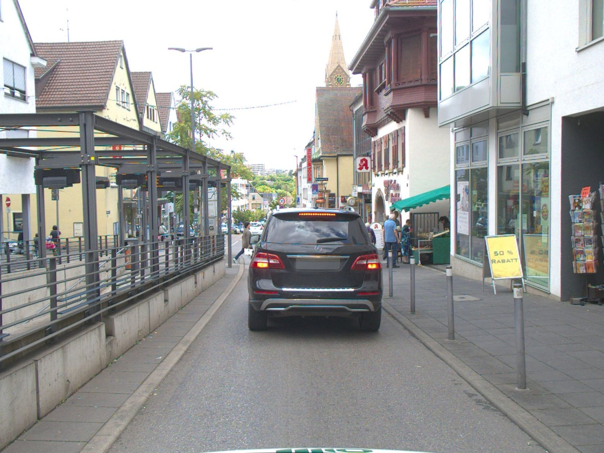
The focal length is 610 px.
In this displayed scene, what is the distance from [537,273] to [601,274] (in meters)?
1.67

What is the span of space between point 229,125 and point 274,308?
19241 millimetres

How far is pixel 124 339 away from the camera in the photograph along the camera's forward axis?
684 cm

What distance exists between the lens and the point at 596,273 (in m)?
10.8

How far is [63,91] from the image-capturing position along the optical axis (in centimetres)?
4038

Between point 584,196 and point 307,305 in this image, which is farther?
point 584,196

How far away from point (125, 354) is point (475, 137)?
11106mm

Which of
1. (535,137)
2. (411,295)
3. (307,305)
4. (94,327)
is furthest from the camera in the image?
(411,295)

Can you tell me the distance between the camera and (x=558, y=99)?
427 inches

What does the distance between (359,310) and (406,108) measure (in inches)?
648

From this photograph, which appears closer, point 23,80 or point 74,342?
point 74,342

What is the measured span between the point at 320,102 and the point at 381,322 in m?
55.0

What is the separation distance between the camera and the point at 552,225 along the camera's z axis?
36.5 ft

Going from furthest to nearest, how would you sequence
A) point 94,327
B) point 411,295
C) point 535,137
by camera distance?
point 411,295, point 535,137, point 94,327

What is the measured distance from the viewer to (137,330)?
7.50m

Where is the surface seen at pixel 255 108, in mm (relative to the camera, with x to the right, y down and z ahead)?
(-2753, -6572, 35625)

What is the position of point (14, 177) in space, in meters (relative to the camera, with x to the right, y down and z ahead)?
(-12.24, -1.97, 25.76)

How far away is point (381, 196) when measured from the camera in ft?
101

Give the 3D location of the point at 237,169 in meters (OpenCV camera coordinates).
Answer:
(-2.76, -2.30, 25.88)

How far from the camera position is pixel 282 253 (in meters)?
8.08

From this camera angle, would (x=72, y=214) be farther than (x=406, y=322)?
Yes

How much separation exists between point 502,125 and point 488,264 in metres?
3.04

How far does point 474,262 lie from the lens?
51.6 ft
